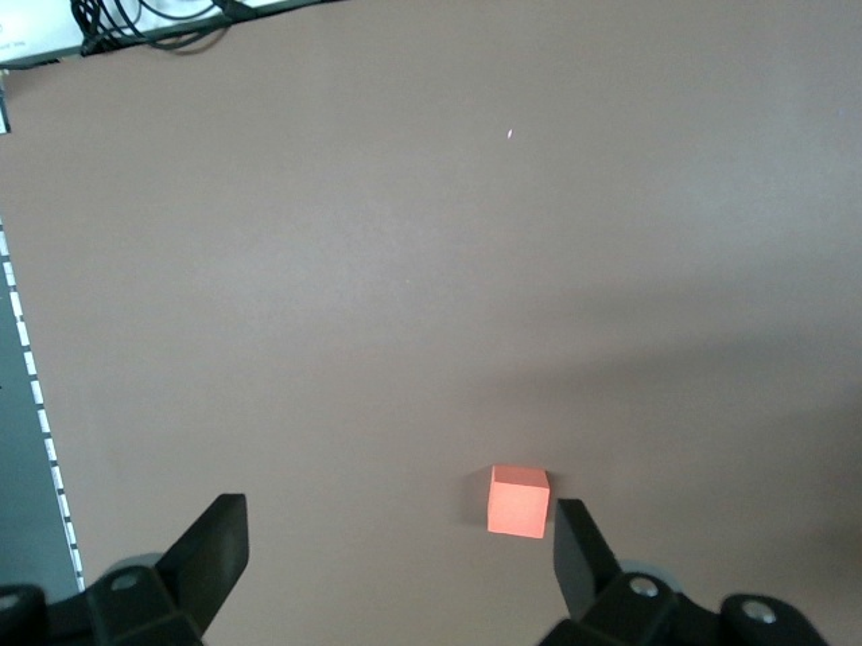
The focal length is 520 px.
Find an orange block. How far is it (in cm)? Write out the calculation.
Pixel: (519, 497)
Edge pixels: (514, 535), (522, 467)
Span in pixels = sqrt((522 - 514)**2 + (535 - 467)**2) = 68 px
Physical span ~ 7.8 cm
Distance from the camera = focal length * physical span / span in pixels = 520 * 7.8 / 68 = 59.6 cm
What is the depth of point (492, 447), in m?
0.641
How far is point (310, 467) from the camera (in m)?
0.665
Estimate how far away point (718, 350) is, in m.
0.603
